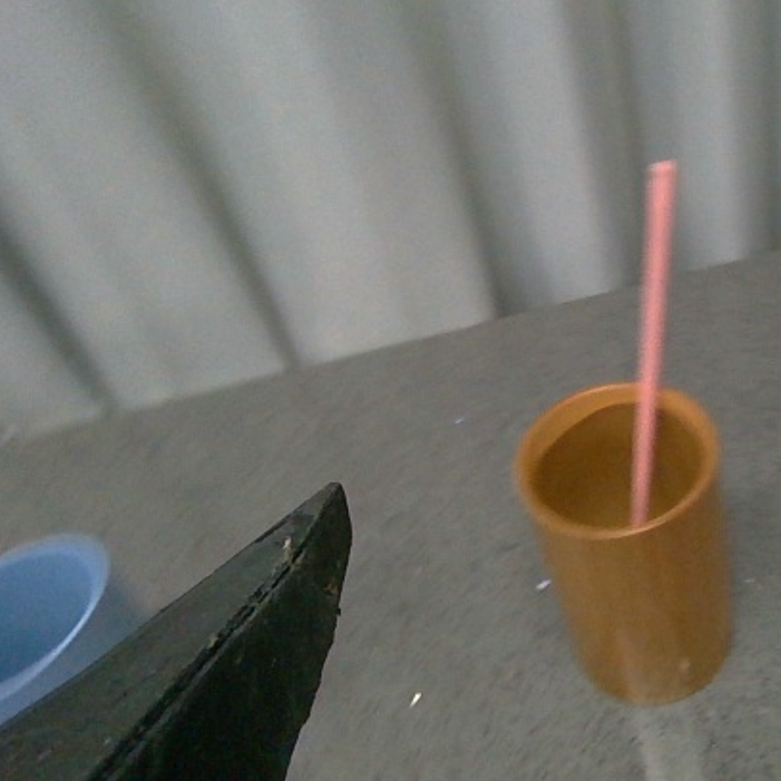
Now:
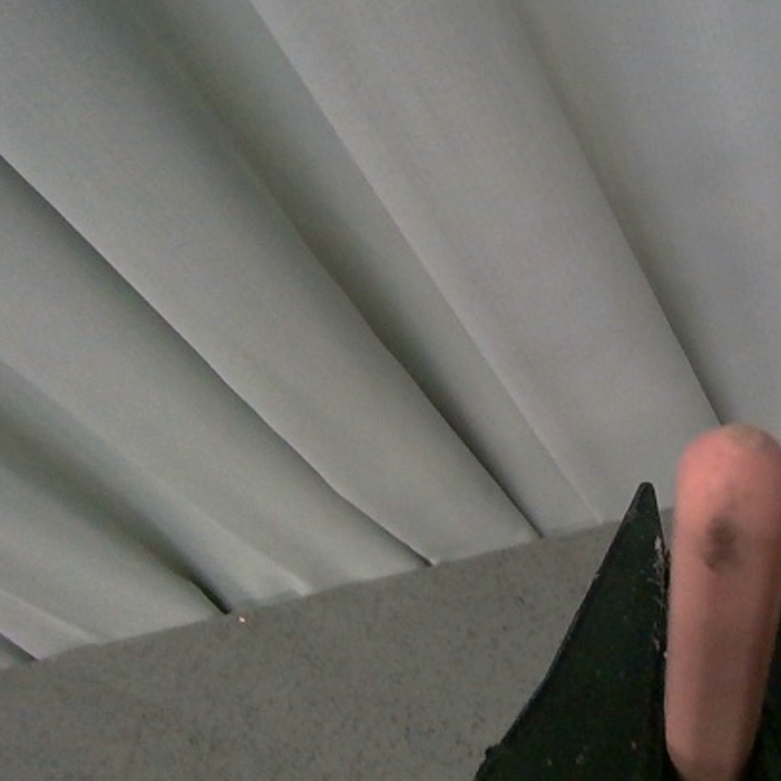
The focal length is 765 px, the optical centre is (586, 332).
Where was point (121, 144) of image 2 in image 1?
out of view
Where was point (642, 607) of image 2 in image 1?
on the gripper
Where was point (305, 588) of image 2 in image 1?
out of view
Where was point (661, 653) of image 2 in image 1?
on the gripper
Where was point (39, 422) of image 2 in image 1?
out of view
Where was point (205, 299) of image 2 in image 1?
out of view
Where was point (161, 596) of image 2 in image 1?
out of view
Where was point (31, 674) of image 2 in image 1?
out of view
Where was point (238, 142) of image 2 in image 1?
out of view
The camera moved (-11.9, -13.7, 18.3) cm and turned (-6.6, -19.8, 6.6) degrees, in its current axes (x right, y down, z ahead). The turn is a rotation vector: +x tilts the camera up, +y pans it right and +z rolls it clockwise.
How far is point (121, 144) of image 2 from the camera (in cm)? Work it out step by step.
In image 1: out of view, so can't triangulate
Estimated depth ≈ 30.8 cm
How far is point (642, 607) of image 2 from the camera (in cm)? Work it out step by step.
In image 1: it moves with the camera, so can't triangulate
Estimated depth ≈ 7.4 cm
